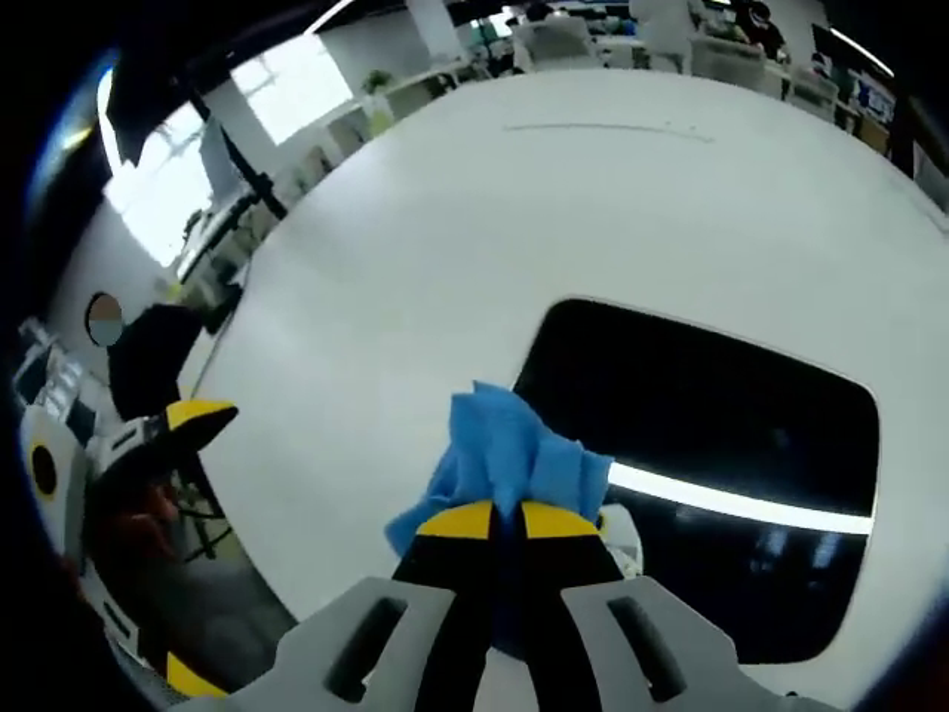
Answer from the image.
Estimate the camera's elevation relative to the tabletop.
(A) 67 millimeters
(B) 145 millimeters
(B)
